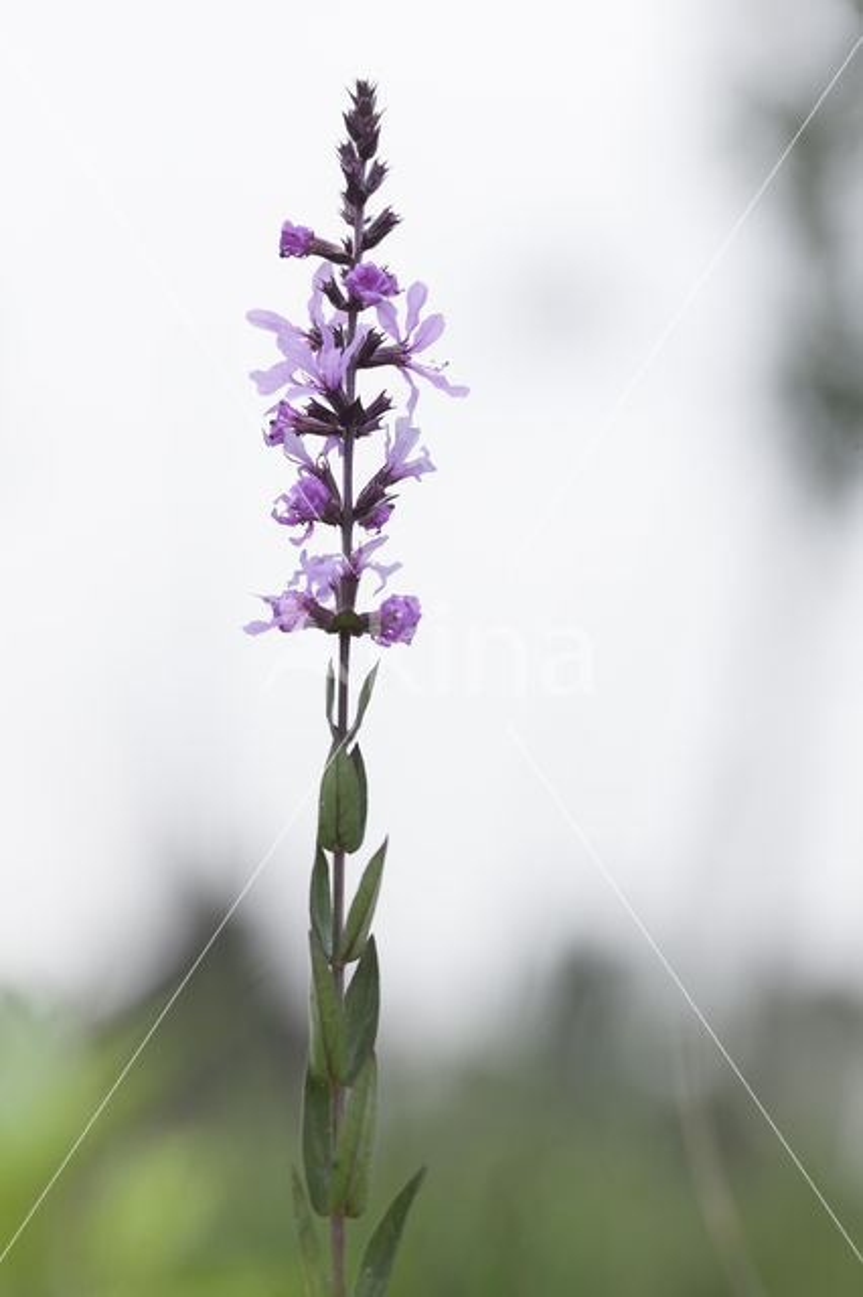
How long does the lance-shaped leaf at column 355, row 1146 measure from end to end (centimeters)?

I'd guess 3.4cm.

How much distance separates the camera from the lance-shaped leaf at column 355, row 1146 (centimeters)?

About 43.1cm.

